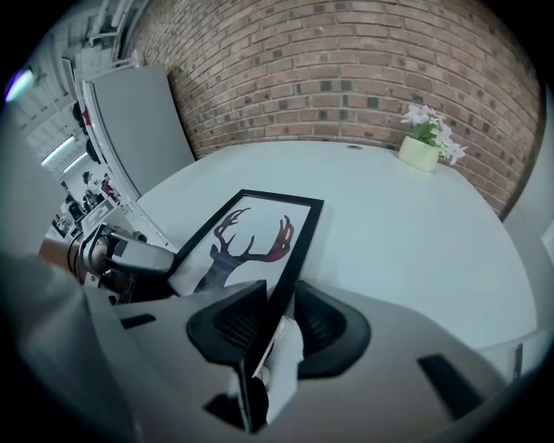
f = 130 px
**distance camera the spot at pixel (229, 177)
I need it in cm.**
About 33.1cm.

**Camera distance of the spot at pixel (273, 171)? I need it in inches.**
Roughly 12.5in.

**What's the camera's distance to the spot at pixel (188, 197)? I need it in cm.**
It's 28.9cm away.

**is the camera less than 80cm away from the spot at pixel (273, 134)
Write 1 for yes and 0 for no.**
1

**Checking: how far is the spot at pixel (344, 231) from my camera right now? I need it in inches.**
6.2in from the camera.

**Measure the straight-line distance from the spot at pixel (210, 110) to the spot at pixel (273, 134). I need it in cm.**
roughly 47.1cm

